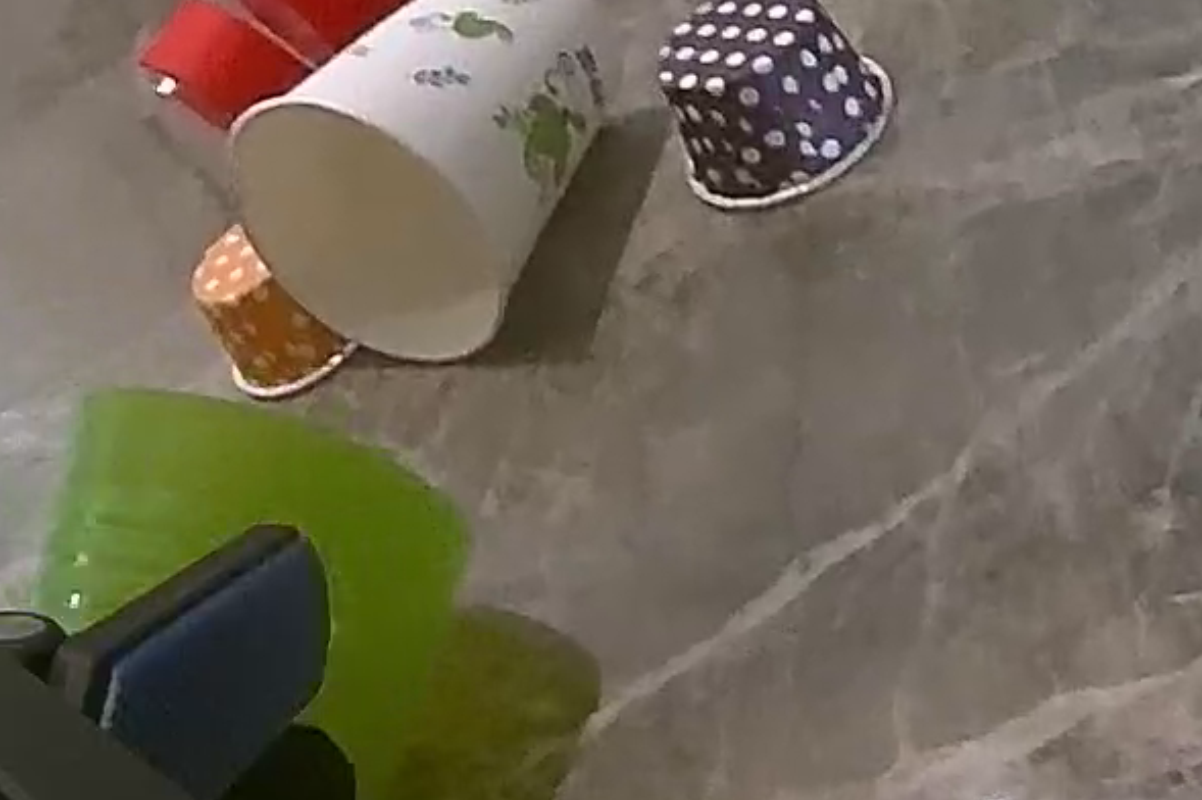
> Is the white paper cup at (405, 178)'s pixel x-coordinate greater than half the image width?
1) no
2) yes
1
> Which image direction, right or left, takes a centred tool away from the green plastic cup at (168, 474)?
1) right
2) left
1
